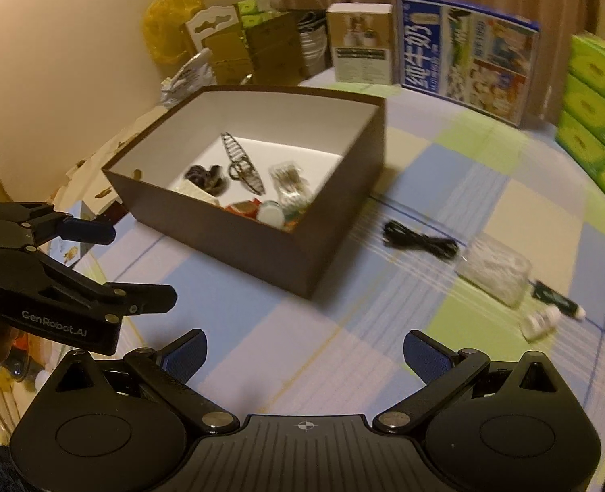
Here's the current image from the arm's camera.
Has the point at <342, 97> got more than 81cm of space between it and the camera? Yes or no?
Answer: no
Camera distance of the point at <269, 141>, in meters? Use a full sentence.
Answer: In this image, the depth of the point at <269, 141> is roughly 0.523m.
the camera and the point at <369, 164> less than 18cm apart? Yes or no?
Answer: no
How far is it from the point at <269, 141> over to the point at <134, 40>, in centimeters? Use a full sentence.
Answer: As the crow flies, the point at <269, 141> to the point at <134, 40> is 142.7cm.
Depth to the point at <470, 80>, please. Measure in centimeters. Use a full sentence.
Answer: The camera sees the point at <470, 80> at a depth of 46.7cm.
